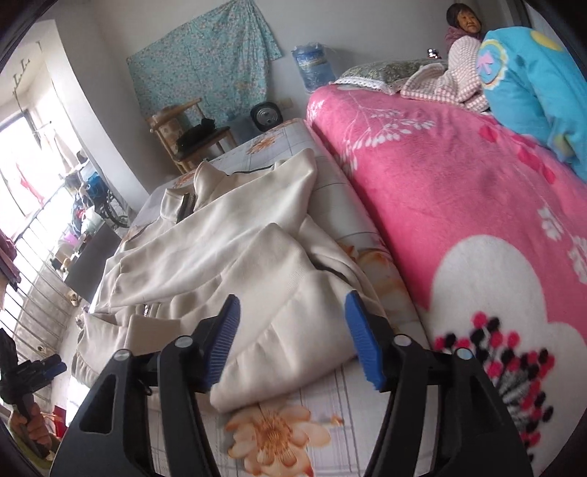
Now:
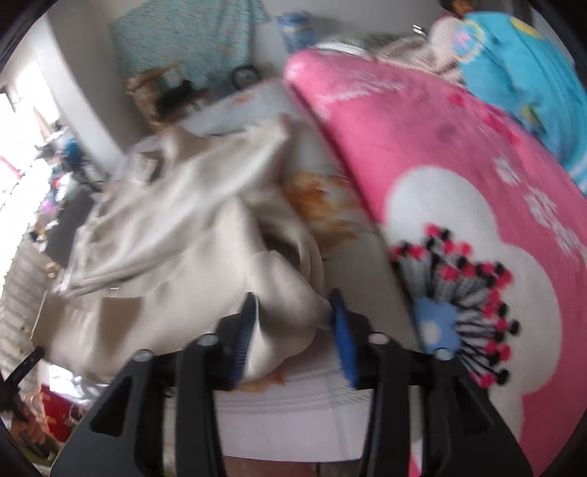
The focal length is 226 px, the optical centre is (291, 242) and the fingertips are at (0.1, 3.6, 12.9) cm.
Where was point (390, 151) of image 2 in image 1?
[432, 216]
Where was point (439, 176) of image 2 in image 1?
[487, 248]
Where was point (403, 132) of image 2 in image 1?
[442, 188]
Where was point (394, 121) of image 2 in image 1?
[430, 173]
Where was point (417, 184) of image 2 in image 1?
[465, 261]
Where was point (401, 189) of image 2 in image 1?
[448, 269]
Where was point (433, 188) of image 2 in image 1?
[481, 265]
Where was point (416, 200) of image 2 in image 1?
[463, 282]
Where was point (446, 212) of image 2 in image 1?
[495, 295]
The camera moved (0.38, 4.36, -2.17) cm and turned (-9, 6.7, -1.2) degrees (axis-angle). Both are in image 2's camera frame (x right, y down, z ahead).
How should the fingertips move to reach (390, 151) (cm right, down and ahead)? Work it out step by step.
Same point in image 1: (432, 216)
Lens distortion: too large to triangulate
Estimated depth ≈ 19.6 cm
Right of the camera ≈ 9.9 cm
Down from the camera ≈ -9.1 cm
From the fingertips = (right, down, depth) - fingertips = (9.9, -9.1, 19.6) - (0.1, 3.6, 12.9) = (9.8, -12.7, 6.7) cm
Is that point where the fingertips would close? no
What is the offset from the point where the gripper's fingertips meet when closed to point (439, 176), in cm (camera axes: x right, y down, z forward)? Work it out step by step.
Same point in image 1: (487, 248)
Lens distortion: too large to triangulate
Estimated depth ≈ 15.8 cm
Right of the camera ≈ 12.8 cm
Down from the camera ≈ -5.7 cm
From the fingertips = (right, down, depth) - fingertips = (12.8, -5.7, 15.8) - (0.1, 3.6, 12.9) = (12.7, -9.3, 2.9) cm
Is that point where the fingertips would close? no
